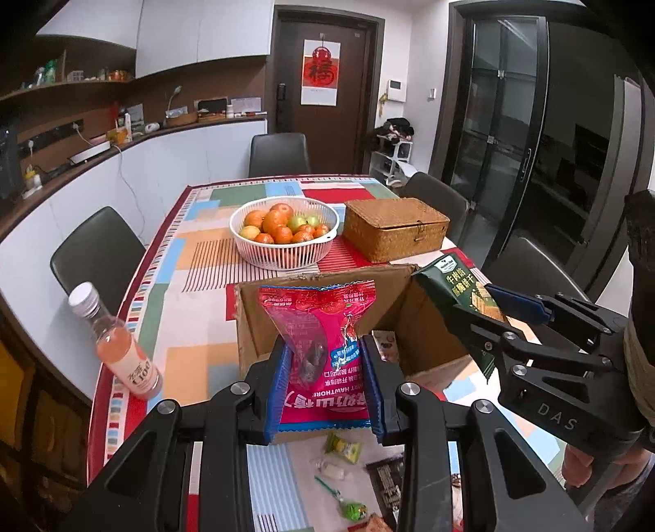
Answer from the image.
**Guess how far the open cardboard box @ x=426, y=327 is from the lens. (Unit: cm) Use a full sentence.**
The range from the camera to the open cardboard box @ x=426, y=327 is 31.5 cm.

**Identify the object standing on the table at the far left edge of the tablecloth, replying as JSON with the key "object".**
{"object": "clear bottle with a white cap and pink label"}

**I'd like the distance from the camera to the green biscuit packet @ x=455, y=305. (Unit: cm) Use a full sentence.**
The camera is separated from the green biscuit packet @ x=455, y=305 by 13.3 cm.

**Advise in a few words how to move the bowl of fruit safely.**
Keep it level, supporting both sides.

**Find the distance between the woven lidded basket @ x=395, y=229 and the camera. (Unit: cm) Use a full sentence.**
The range from the camera to the woven lidded basket @ x=395, y=229 is 53.0 cm.

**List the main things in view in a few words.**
Table, chairs, fruit, baskets, bottle, cardboard box, snack packets, doors, cabinets

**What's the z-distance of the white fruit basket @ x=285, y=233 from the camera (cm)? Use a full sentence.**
The distance from the camera to the white fruit basket @ x=285, y=233 comes out to 50.5 cm.

